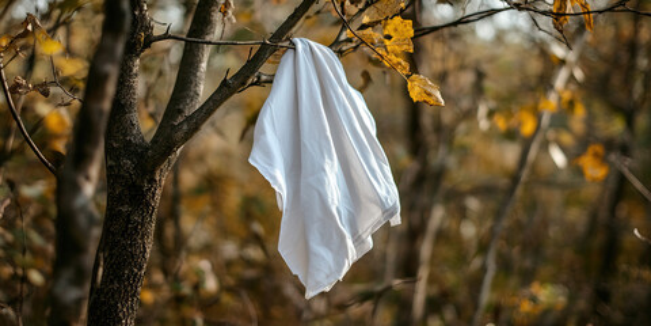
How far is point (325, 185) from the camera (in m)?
2.633
